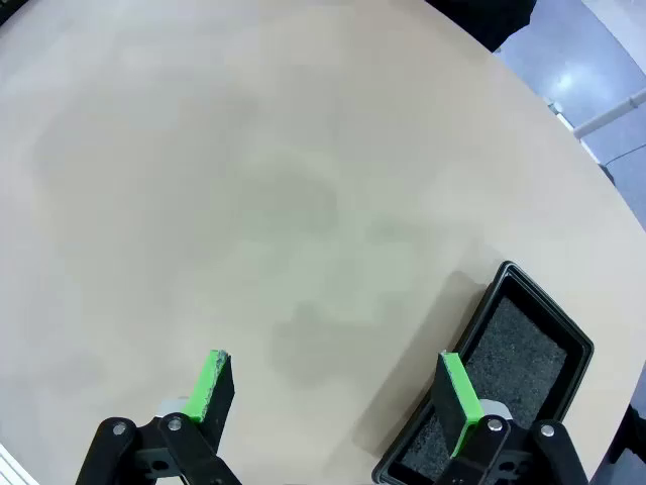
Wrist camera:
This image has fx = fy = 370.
What's the depth to the surface at (218, 183)? A rough figure will do. Answer: 0.25 metres.
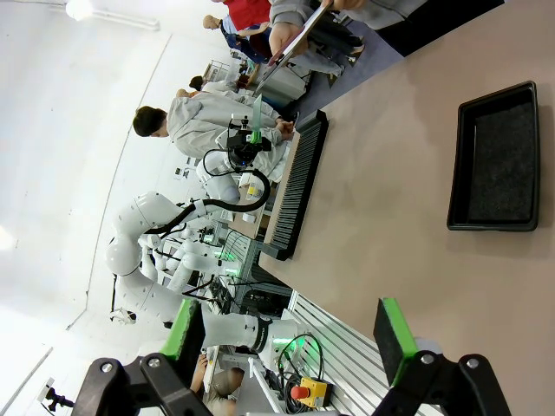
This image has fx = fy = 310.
What's the depth to the surface at (388, 235)? A rough figure will do. Answer: 0.54 metres.
